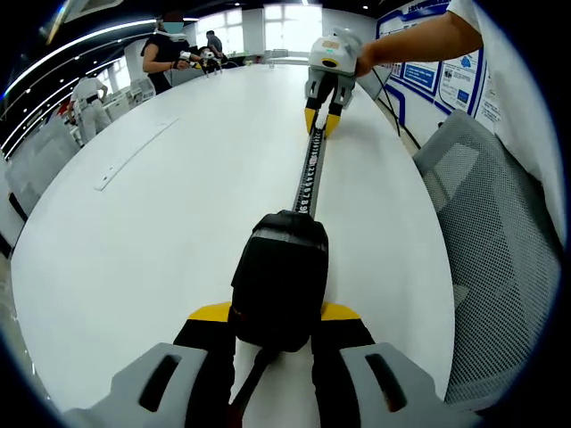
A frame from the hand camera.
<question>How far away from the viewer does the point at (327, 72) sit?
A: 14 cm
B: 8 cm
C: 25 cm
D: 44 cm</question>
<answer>C</answer>
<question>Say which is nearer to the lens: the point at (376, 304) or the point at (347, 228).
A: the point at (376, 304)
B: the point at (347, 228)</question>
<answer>A</answer>
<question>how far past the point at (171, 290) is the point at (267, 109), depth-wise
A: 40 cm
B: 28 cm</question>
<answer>B</answer>
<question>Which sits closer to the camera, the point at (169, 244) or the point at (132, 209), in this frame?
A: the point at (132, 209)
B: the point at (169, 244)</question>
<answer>B</answer>
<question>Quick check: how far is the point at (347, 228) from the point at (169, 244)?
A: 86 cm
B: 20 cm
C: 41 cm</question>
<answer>B</answer>
